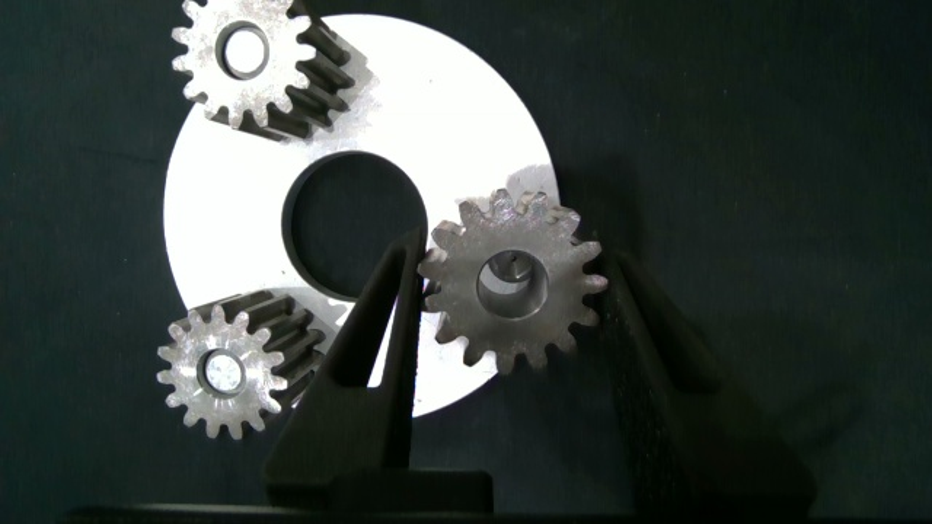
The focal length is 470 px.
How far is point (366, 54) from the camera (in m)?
0.15
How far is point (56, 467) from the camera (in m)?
0.19
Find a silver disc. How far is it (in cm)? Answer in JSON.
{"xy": [439, 117], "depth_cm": 15.3}
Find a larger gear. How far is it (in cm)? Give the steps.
Pixel: (264, 58)
Edge pixels: (175, 69), (340, 69)
Size in the image = 340 - 175 = 165 px
Physical size ≈ 4.5 cm
Distance = focal length · physical size / size in the image = 470 · 4.5 / 165 = 12.8 cm
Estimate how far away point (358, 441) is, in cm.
6.9
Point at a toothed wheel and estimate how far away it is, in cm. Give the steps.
Pixel: (519, 306)
Edge pixels: (497, 193), (530, 364)
Size in the image = √((530 - 497)² + (364 - 193)²) = 174 px
Physical size ≈ 4.0 cm
Distance = focal length · physical size / size in the image = 470 · 4.0 / 174 = 10.8 cm
